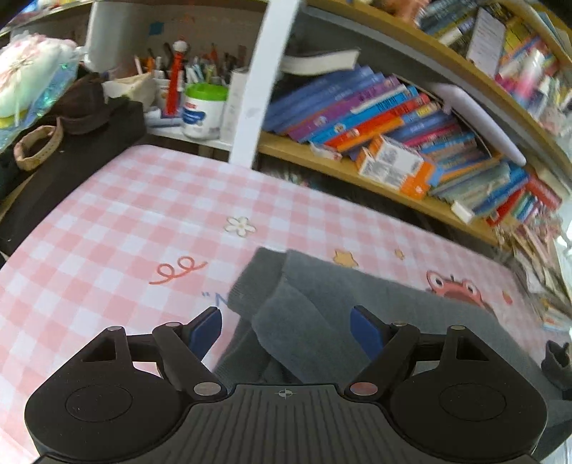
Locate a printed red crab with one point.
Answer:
[454,286]

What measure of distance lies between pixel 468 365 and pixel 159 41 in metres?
0.837

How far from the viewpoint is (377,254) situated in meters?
0.371

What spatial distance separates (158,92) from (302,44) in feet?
1.160

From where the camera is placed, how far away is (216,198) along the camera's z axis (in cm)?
35.5

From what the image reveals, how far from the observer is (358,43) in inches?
18.30

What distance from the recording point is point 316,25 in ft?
1.528

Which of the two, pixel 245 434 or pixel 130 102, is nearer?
pixel 245 434

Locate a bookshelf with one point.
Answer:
(393,121)

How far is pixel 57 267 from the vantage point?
199 mm

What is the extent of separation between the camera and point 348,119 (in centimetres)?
44.5

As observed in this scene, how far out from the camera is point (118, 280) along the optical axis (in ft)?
0.720

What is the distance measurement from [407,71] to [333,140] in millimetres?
225

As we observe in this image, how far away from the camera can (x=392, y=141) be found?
43.0 cm

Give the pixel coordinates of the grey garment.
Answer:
(315, 321)

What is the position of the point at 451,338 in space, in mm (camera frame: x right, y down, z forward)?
(59, 33, 79)

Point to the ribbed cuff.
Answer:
(256, 282)

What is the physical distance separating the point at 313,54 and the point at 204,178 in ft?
0.869

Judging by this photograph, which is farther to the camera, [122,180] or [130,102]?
[130,102]

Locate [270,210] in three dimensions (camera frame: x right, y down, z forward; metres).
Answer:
(-0.022, -0.050, 0.370)

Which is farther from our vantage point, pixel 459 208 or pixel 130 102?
pixel 459 208
